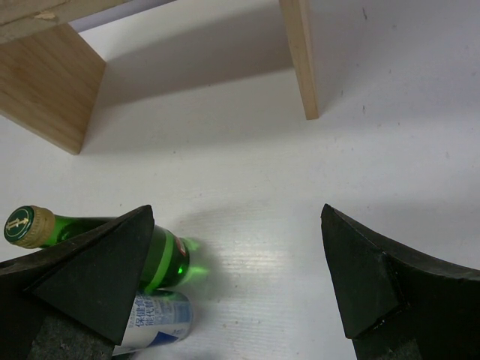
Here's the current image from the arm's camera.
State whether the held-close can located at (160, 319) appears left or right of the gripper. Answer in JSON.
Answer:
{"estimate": "left"}
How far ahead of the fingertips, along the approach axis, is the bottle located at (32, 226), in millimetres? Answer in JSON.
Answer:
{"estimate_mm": 15}
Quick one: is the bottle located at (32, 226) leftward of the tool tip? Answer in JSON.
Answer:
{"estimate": true}
